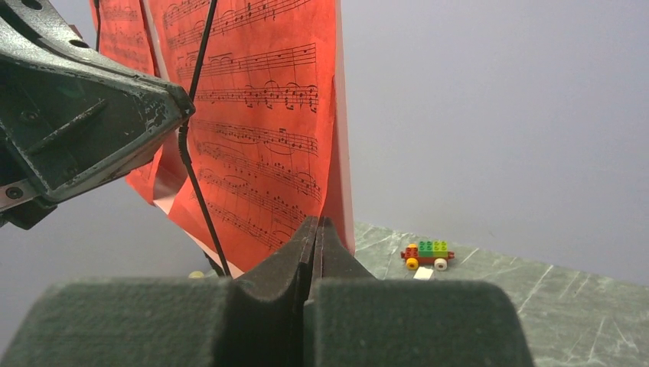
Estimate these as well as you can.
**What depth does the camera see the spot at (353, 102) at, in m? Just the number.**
0.814

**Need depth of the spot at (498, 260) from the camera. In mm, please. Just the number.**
737

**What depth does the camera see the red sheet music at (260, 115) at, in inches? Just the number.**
6.7

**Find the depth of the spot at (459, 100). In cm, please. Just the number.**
66.7

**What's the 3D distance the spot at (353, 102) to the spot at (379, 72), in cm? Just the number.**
10.3

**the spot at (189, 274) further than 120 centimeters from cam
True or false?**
false

